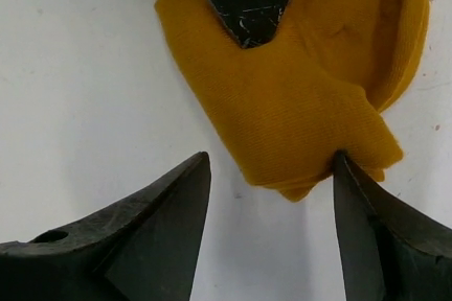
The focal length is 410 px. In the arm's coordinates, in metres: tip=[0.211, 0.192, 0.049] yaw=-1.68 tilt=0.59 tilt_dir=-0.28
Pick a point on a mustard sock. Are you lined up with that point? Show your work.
Mustard sock: pixel (293, 99)
Going straight down, the gripper lands at: (269, 160)
Offset right in the image: about 0.010 m
Offset up in the image: about 0.022 m
Image right, in the arm's axes = (cos(yaw), sin(yaw)) = (cos(-1.68), sin(-1.68)) = (-0.109, -0.994)
Image up, in the arm's axes = (-sin(yaw), cos(yaw)) = (0.994, -0.109)
Move = offset right * image right + offset up * image up = 0.010 * (-0.109, -0.994) + 0.022 * (0.994, -0.109) = (0.021, -0.012) m
New position = tip + move = (0.211, 0.192) + (0.021, -0.012) = (0.232, 0.180) m
Length of the move = sqrt(0.021^2 + (-0.012)^2) = 0.024 m
Lined up (within 0.02 m)? 0.024 >= 0.02, so no
